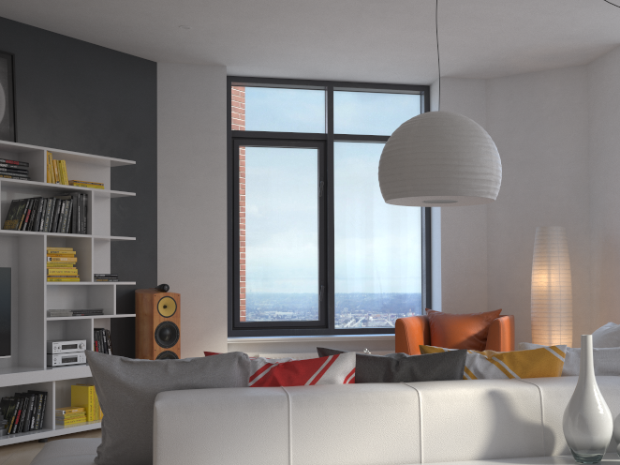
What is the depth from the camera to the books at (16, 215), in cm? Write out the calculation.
Opposite edges: (23, 198), (12, 229)
True size parallel to the image plane ≈ 22.9 cm
Apparent size = √((23 − 12)² + (229 − 198)²) = 33 px
Focal length ≈ 830 px
Distance = focal length × true size / apparent size = 830 × 22.9 / 33 = 576.0 cm
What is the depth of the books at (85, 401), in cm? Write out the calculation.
Opposite edges: (88, 385), (88, 421)
True size parallel to the image plane ≈ 27.3 cm
Apparent size = 421 − 385 = 36 px
Distance = focal length × true size / apparent size = 830 × 27.3 / 36 = 629.4 cm
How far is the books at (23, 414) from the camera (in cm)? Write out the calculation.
Opposite edges: (29, 390), (22, 432)
True size parallel to the image plane ≈ 28.8 cm
Apparent size = √((29 − 22)² + (432 − 390)²) = 43 px
Distance = focal length × true size / apparent size = 830 × 28.8 / 43 = 555.9 cm
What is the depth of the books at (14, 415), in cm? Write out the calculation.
Opposite edges: (20, 395), (7, 434)
True size parallel to the image plane ≈ 27.8 cm
Apparent size = √((20 − 7)² + (434 − 395)²) = 41 px
Distance = focal length × true size / apparent size = 830 × 27.8 / 41 = 562.8 cm
